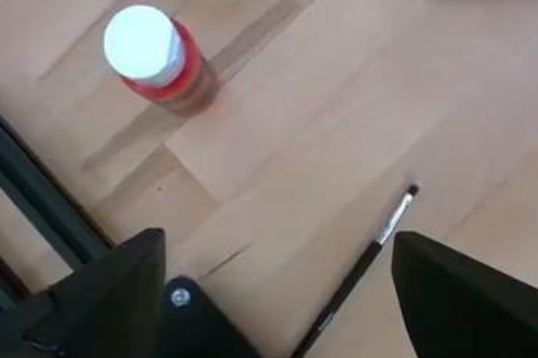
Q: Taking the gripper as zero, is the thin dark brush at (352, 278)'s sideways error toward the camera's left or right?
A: Right
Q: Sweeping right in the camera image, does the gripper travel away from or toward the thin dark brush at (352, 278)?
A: Toward
